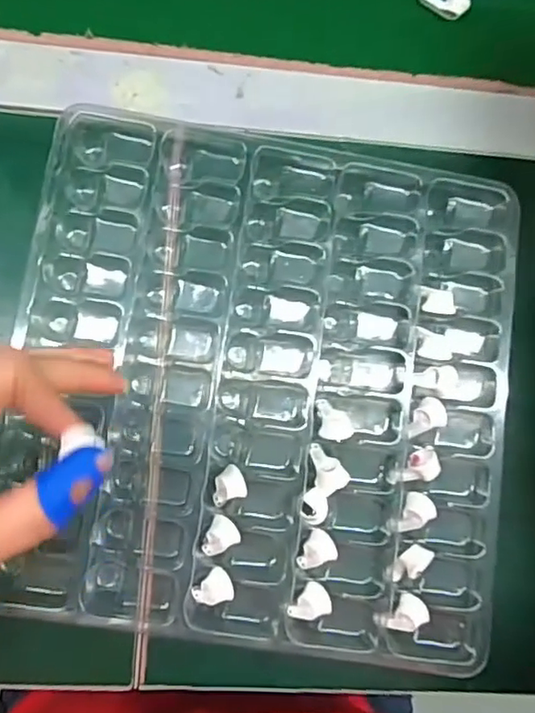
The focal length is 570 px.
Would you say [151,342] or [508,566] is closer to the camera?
[151,342]

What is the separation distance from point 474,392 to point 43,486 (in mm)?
231

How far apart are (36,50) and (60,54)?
1.3 cm

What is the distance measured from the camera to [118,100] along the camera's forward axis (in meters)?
0.312

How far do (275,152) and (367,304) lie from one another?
0.338ft

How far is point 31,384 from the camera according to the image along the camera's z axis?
0.174 m

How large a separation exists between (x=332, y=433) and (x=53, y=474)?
0.512 feet

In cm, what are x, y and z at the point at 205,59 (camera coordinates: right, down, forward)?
(-3.7, -17.6, 32.3)

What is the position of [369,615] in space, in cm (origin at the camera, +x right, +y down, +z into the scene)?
(5.0, 12.8, 29.8)

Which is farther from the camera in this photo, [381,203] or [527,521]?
[527,521]

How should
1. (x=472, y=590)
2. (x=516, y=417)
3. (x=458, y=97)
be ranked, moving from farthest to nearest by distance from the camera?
(x=516, y=417), (x=458, y=97), (x=472, y=590)

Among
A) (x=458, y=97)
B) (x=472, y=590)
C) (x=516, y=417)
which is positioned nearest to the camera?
(x=472, y=590)

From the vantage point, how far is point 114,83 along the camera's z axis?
313 mm

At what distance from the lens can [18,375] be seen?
170mm

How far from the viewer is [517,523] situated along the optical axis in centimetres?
36.5

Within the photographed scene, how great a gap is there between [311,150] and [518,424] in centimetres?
21.3

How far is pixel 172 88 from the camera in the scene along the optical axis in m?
0.319

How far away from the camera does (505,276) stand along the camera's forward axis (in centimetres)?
31.4

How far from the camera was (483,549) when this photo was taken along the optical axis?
0.295 metres

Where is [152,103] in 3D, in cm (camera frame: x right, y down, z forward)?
(-6.7, -14.7, 31.6)

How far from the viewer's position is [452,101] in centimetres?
33.6

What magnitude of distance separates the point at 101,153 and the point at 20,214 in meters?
0.057

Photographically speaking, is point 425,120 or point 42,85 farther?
point 425,120
